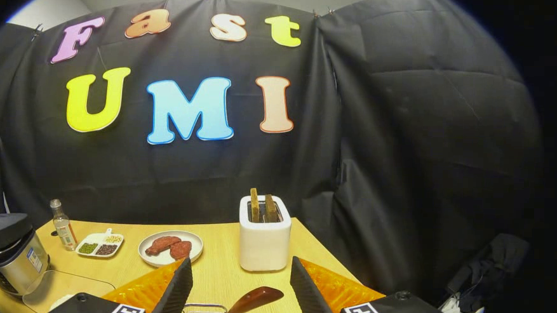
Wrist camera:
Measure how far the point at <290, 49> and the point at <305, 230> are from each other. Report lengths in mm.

1043 millimetres or so.

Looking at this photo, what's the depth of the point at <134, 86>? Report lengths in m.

0.681 metres from the camera.

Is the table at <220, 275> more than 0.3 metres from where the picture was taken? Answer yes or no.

yes

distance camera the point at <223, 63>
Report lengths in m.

About 0.861 metres.

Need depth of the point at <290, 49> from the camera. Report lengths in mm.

Roughly 1027 millimetres.

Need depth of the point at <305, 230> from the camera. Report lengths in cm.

Close to 64.3 centimetres.

